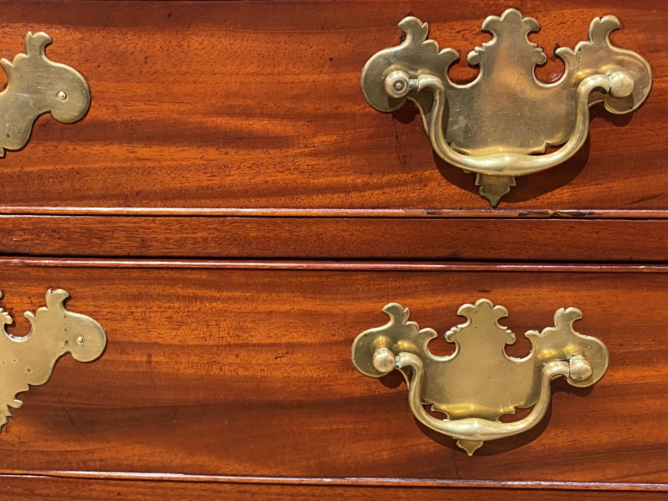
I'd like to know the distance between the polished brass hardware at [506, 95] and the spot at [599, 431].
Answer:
Around 0.159 m.
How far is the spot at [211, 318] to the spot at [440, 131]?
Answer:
Around 0.129 m.
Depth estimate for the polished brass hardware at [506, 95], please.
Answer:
Around 0.400 m.
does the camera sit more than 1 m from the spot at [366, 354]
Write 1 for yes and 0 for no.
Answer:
0
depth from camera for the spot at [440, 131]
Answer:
Around 0.394 m.
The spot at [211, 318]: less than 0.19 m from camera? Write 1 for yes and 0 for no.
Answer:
0
